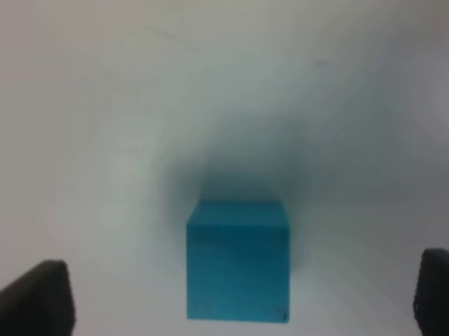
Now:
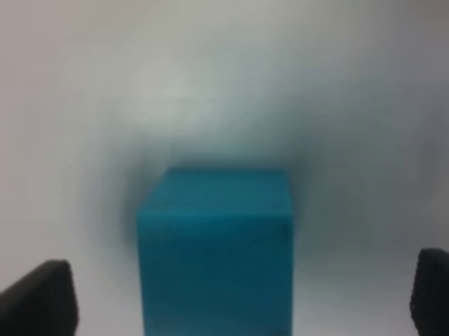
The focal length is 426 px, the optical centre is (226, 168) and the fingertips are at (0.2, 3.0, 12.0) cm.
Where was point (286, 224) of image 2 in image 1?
[285, 232]
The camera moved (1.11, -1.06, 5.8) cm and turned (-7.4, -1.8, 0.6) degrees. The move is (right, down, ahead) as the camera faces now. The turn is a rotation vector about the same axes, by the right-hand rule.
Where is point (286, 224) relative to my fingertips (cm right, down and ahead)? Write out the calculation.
In image 1: (285, 232)
Lens distortion: small
Without the rotation = (285, 232) rotated by (7.4, 1.8, -0.6) degrees = (298, 176)
Disparity in y = 176 - 224 = -48 px
Pixels from centre = 176 - 168 = 8 px
Depth = (focal length · move down - pixels from centre · move ahead) / disparity = (426 · (-1.06) - 8 · 5.8) / (-48) = (-451.56 - 46.4) / (-48) = -497.96 / (-48) = 10.4 cm
Right of the camera = (x - centre x) · depth / focal length = (286 - 226) · 10.4 / 426 = 1.5 cm
Down from the camera = (y - centre y) · depth / focal length = (224 - 168) · 10.4 / 426 = 1.4 cm
From the fingertips = (right, down, depth) - fingertips = (1.5, 1.4, 10.4) - (0.2, 3.0, 12.0) = (1.3, -1.6, -1.6) cm
If I closed now, would that point be between the fingertips? no
